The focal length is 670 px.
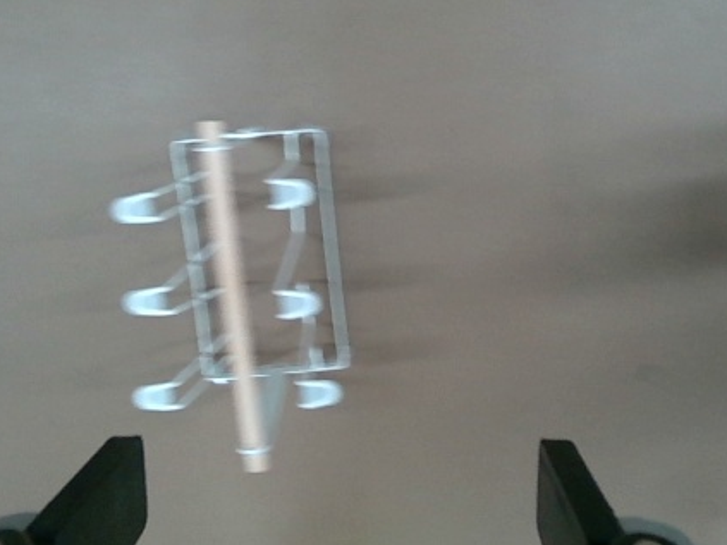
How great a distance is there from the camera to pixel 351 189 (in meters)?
0.618

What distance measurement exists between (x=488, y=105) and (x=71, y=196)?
39.4 cm

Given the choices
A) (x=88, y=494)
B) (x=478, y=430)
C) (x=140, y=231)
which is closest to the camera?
(x=88, y=494)

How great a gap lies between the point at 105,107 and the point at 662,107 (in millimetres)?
513

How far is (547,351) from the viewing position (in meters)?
0.659

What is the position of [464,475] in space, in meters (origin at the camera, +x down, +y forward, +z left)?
(0.205, 0.687, -0.103)

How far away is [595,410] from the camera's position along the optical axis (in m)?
0.674

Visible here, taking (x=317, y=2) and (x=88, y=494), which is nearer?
(x=88, y=494)

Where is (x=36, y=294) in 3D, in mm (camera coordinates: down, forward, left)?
(20, 636, 307)

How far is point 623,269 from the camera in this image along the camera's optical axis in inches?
25.22

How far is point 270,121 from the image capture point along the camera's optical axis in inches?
23.72

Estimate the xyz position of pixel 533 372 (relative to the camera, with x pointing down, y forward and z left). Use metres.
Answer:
(0.098, 0.663, -0.169)

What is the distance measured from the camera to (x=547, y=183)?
2.034 feet

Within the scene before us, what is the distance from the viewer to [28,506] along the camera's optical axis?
0.685 meters

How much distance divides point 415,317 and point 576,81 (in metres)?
0.268

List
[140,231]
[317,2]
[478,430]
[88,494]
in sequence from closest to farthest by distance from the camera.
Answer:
[88,494] < [317,2] < [140,231] < [478,430]

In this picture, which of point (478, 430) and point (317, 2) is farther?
point (478, 430)

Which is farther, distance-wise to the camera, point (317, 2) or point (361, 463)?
point (361, 463)

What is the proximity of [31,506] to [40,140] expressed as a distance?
14.31 inches

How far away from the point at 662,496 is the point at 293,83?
56.1cm

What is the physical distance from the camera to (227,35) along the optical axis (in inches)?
23.01

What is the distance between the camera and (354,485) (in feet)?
2.255

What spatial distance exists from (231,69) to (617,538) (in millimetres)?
552
